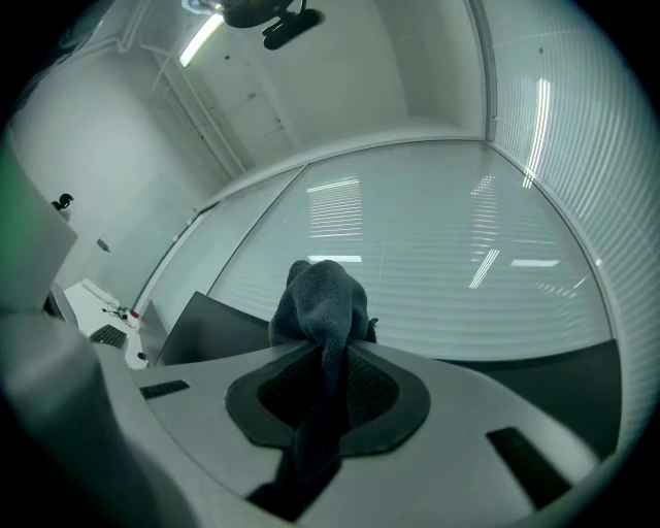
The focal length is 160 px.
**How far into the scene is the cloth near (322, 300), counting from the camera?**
Around 4.0 inches.

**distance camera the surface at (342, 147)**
Around 42.0 inches.

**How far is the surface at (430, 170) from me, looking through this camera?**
Around 22.2 inches.

